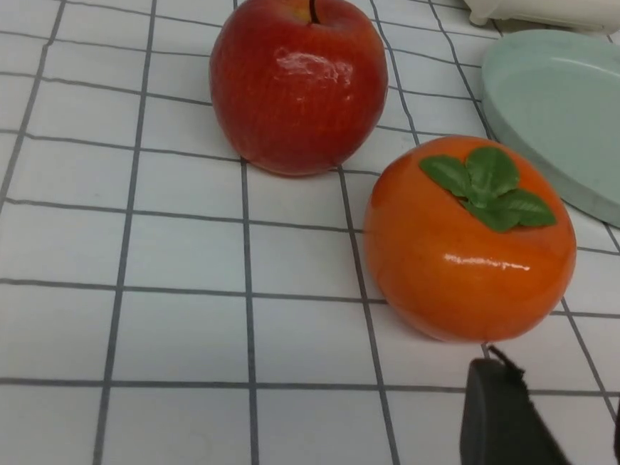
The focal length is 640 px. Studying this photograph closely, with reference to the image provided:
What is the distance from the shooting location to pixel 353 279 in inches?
10.38

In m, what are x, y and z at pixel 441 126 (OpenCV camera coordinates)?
(0.074, -0.059, 0.359)

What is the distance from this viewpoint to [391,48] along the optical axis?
1.346ft

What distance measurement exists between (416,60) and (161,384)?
27.5 centimetres

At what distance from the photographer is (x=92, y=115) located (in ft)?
0.975

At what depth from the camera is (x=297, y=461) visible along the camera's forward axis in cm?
20.7

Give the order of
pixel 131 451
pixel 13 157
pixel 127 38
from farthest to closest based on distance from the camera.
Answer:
pixel 127 38 > pixel 13 157 > pixel 131 451

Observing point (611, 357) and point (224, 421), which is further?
point (611, 357)

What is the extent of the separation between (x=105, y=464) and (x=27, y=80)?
0.194 m

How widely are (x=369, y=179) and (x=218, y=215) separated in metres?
0.081

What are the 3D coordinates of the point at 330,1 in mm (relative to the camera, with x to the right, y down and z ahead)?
(9, -99, 277)

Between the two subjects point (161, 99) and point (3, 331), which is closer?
point (3, 331)

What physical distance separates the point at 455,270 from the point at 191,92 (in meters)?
0.181

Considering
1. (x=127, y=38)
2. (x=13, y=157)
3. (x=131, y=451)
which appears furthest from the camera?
(x=127, y=38)

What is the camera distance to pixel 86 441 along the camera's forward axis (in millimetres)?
194

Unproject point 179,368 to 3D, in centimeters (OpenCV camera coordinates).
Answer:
(-4.4, 4.6, 21.9)

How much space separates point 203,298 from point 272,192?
0.225 feet

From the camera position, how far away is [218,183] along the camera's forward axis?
0.939ft

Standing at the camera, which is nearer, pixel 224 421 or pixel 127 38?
pixel 224 421

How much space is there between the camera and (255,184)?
0.953ft

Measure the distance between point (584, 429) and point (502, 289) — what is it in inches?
3.11

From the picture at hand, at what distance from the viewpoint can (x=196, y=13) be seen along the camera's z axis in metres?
0.390

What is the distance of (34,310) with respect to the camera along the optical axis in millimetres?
220
